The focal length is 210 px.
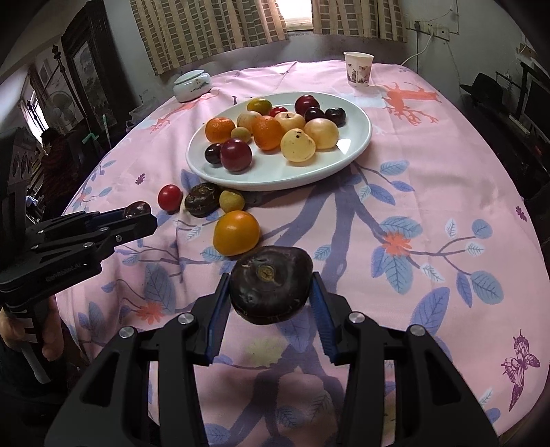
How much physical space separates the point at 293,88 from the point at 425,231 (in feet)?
1.468

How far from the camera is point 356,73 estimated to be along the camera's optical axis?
36.7 cm

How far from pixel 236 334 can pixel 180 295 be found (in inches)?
2.62

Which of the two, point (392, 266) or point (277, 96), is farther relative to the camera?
point (277, 96)

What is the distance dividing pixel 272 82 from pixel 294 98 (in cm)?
24.3

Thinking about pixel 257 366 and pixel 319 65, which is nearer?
pixel 257 366

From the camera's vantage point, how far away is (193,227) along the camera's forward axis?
0.220 m

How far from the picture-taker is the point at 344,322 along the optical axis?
7.4cm

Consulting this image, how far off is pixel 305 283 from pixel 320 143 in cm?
19.0

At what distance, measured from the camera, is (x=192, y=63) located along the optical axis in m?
1.020

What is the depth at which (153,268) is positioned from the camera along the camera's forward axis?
195mm

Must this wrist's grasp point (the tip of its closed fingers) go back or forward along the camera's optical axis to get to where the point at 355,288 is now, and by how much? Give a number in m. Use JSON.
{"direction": "forward", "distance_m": 0.019}

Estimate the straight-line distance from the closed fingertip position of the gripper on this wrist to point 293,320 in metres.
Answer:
0.040

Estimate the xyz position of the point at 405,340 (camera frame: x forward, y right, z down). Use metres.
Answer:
(0.060, 0.051, 0.045)

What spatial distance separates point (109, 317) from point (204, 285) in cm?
11.6

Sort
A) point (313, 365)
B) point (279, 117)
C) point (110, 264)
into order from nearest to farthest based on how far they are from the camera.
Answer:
point (313, 365) → point (110, 264) → point (279, 117)

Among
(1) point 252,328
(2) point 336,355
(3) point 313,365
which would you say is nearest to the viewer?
(2) point 336,355

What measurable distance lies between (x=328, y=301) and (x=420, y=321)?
0.097m

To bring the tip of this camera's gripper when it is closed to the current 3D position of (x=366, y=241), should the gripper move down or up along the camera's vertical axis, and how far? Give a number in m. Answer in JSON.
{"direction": "up", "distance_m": 0.022}

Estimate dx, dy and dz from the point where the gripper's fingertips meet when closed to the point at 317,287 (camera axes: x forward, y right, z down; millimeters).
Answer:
(-31, 21, -6)

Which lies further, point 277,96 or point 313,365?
point 277,96

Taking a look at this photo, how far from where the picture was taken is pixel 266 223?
20.6 cm

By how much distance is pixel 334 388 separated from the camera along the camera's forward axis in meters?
0.097

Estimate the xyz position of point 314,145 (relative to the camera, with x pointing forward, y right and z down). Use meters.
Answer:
(0.222, 0.047, -0.088)

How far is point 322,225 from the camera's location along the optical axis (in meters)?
0.191

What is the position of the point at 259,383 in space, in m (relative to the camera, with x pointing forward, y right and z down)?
(0.109, -0.009, 0.102)

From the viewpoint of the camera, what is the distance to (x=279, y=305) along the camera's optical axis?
0.098 m
